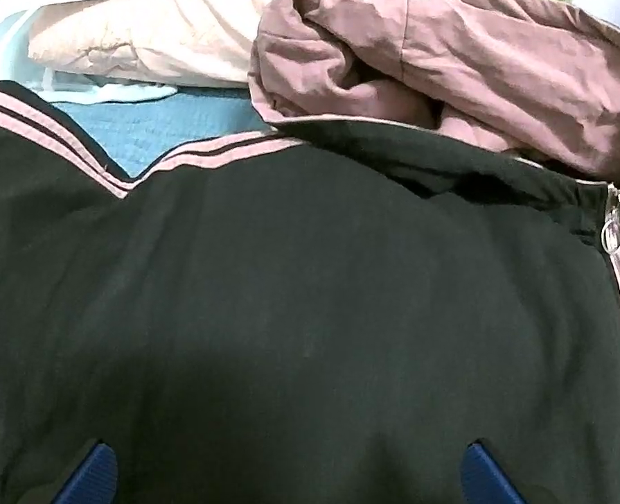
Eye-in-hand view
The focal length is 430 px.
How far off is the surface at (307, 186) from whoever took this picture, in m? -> Roughly 0.234 m
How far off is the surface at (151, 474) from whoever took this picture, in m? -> Roughly 0.132 m
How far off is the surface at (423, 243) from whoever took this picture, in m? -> Roughly 0.212 m
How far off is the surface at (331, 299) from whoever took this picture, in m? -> Roughly 0.186 m
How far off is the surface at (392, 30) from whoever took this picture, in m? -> Roughly 0.221 m
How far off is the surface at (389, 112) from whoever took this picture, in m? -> Roughly 0.262 m
